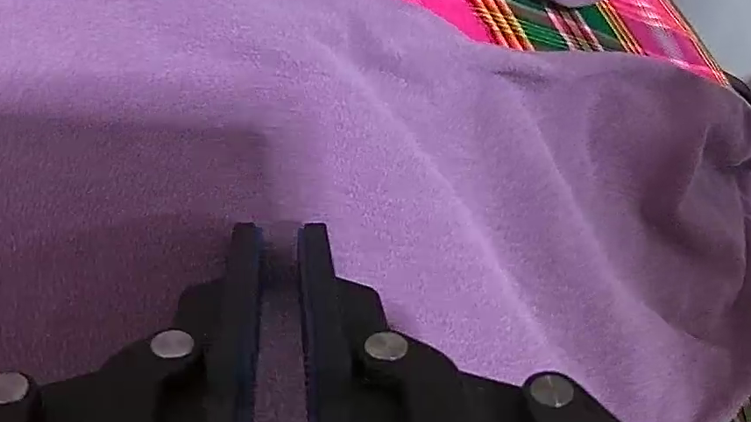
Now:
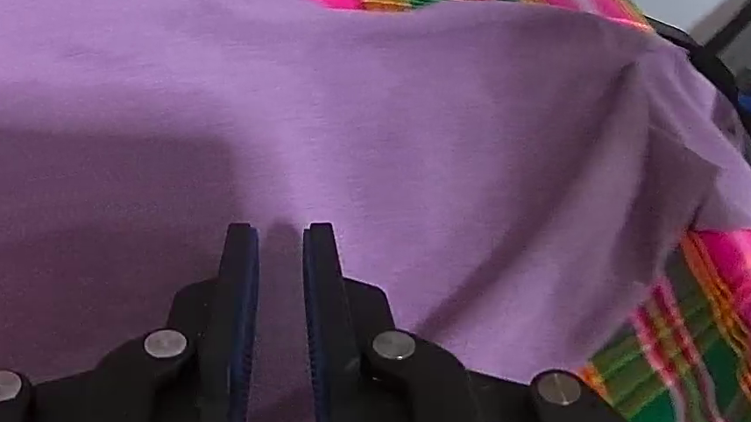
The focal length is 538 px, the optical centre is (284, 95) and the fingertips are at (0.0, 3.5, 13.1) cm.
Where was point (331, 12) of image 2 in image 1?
[467, 40]
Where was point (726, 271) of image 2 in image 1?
out of view
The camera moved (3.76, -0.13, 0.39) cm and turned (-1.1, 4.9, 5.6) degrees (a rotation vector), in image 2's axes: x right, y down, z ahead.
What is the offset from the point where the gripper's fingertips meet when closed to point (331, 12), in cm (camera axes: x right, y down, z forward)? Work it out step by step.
In image 1: (467, 40)
Lens distortion: too large to triangulate
Estimated depth: about 20.6 cm
Right of the camera = (x - centre x) * depth / focal length = (331 - 284) * 20.6 / 538 = 1.8 cm
Down from the camera = (y - centre y) * depth / focal length = (12 - 95) * 20.6 / 538 = -3.2 cm
Offset = (right, down, depth) - fingertips = (1.8, -3.2, 20.6) - (0.0, 3.5, 13.1) = (1.8, -6.7, 7.5) cm
Is that point where the fingertips would close? no
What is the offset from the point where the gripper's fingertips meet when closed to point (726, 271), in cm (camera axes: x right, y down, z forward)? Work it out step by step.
In image 1: out of view, so can't triangulate
Estimated depth: about 21.3 cm
Right of the camera: about 24.7 cm
Down from the camera: about 9.9 cm
Offset = (right, down, depth) - fingertips = (24.7, 9.9, 21.3) - (0.0, 3.5, 13.1) = (24.7, 6.4, 8.2) cm
Is that point where the fingertips would close? no
